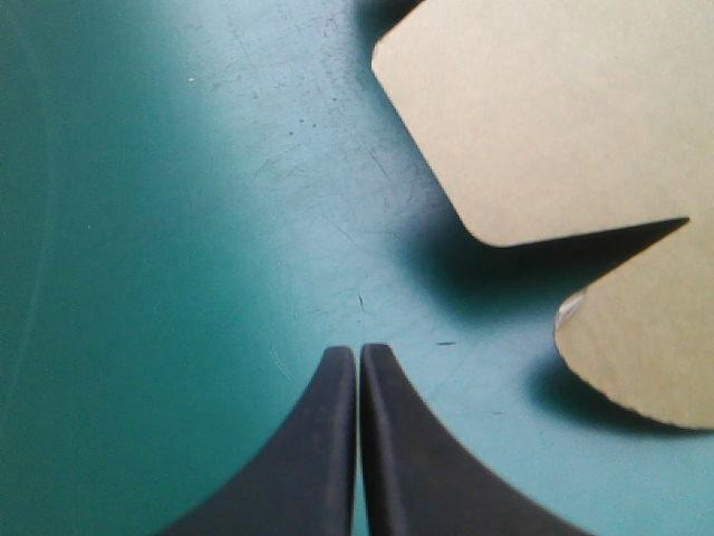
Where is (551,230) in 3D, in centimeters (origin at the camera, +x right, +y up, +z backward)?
(8.9, 0.4, -24.9)

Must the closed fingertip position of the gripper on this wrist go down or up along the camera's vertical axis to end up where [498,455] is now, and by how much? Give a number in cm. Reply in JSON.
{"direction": "down", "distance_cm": 6.9}

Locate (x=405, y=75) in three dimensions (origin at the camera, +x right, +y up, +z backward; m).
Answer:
(0.027, 0.084, -0.281)

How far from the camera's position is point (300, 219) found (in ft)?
1.128

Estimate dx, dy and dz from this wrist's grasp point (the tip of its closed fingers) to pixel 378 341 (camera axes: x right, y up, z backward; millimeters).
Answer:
(12, -23, -176)

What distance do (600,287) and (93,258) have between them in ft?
0.933

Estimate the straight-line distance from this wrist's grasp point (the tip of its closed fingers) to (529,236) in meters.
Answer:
0.157

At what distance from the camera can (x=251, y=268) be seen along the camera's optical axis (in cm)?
32.7

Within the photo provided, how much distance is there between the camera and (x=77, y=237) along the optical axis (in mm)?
349

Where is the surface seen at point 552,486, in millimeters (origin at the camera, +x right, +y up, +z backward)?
(90, -111, -252)

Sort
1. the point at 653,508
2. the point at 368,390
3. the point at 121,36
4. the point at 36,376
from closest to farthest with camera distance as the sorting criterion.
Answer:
the point at 368,390, the point at 653,508, the point at 36,376, the point at 121,36

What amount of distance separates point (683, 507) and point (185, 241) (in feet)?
0.952

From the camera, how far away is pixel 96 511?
0.261 metres

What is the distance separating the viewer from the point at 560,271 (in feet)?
1.012

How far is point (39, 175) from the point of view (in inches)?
14.97

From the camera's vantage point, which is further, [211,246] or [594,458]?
[211,246]

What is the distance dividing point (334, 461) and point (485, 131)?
0.705ft

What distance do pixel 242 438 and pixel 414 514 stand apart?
232 millimetres

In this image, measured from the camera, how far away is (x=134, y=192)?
14.42 inches

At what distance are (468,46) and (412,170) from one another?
3.99 inches

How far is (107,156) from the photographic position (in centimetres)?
38.6

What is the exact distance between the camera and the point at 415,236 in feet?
1.082

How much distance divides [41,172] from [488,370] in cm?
32.0

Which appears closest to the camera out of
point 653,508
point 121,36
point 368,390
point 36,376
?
point 368,390

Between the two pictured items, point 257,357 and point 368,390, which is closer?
point 368,390

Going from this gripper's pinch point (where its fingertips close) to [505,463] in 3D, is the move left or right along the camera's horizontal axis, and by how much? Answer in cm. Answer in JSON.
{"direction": "right", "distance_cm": 7.0}

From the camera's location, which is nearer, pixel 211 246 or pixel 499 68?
pixel 499 68
